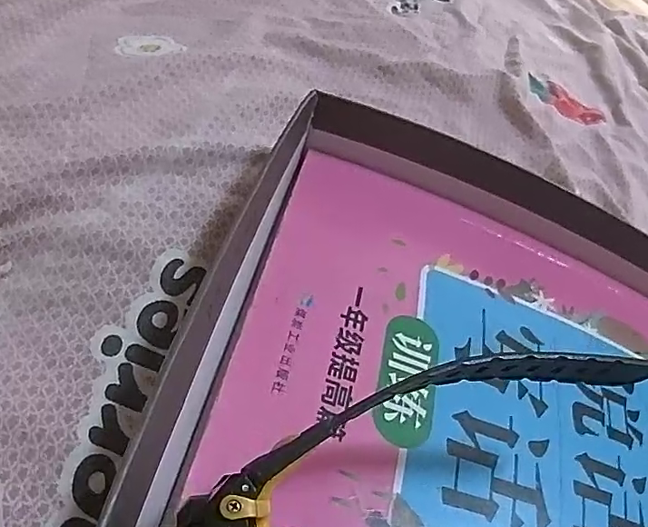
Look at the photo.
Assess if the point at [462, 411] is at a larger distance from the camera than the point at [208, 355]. yes
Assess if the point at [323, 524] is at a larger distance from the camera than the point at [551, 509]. no
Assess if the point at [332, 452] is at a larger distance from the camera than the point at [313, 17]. no
